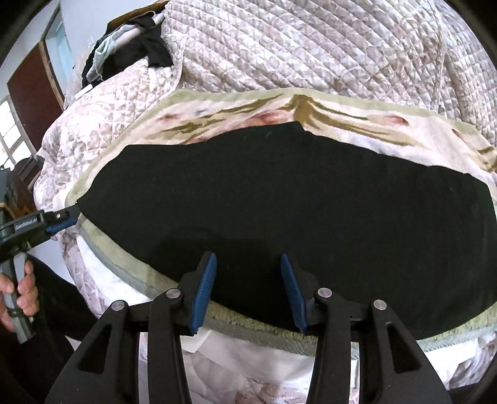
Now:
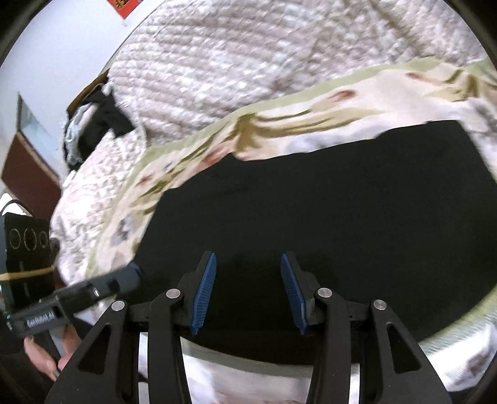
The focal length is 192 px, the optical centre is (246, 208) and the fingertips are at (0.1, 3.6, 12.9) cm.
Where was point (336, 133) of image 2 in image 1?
[394, 148]
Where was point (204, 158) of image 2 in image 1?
[256, 116]
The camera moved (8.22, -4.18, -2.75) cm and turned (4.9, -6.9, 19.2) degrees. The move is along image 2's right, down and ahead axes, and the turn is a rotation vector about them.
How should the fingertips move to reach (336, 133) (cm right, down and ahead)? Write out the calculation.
Match in image 1: (394, 148)
Lens distortion: too large to triangulate
Depth by eye ≈ 21.8 cm
Right of the camera ≈ 11.8 cm
Down from the camera ≈ -9.9 cm
Offset = (right, down, depth) − fingertips = (11.8, -9.9, 21.8) − (0.1, 3.6, 12.9) = (11.7, -13.5, 8.9) cm
Would closing now pinch that exact spot? no
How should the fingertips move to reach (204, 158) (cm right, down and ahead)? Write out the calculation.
Match in image 1: (256, 116)
Lens distortion: small
Without the rotation = (256, 116) rotated by (-4.9, 6.9, -19.2) degrees = (251, 133)
Shift in x = 251 − 204 = 47 px
Pixels from centre = 251 − 246 = 5 px
Depth = (focal length × move right − pixels from centre × move ahead) / shift = (192 × 8.22 − 5 × (-2.75)) / 47 = (1578.24 − (-13.75)) / 47 = 1591.99 / 47 = 33.9 cm
Right of the camera ≈ -7.8 cm
Down from the camera ≈ -9.2 cm
Offset = (right, down, depth) − fingertips = (-7.8, -9.2, 33.9) − (0.1, 3.6, 12.9) = (-7.9, -12.8, 21.0) cm
Would closing now pinch that exact spot? no
